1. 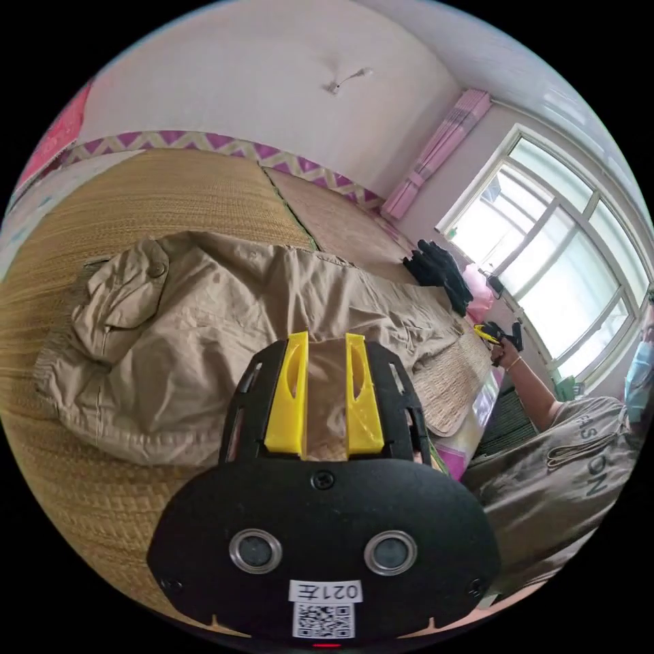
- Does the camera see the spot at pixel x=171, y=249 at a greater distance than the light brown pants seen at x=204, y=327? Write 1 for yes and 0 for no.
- 1
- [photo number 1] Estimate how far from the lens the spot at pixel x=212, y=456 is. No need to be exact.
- 192 millimeters.
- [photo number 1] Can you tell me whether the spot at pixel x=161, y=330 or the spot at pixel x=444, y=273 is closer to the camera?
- The spot at pixel x=161, y=330.
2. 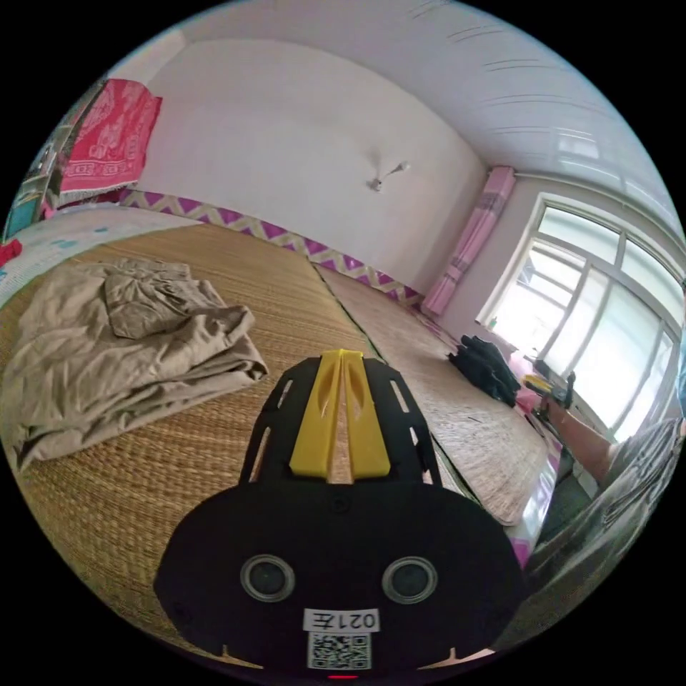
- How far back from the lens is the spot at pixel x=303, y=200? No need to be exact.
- 2059 millimeters.
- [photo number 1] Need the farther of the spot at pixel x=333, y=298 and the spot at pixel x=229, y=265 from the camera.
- The spot at pixel x=333, y=298.
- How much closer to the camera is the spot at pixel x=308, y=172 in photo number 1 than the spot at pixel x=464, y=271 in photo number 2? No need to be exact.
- 741 millimeters.
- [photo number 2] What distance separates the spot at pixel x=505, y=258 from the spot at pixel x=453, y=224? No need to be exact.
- 1049 millimeters.
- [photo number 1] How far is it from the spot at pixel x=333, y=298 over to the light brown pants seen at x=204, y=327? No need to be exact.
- 346 millimeters.
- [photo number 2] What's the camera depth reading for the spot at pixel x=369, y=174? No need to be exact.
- 2041 millimeters.
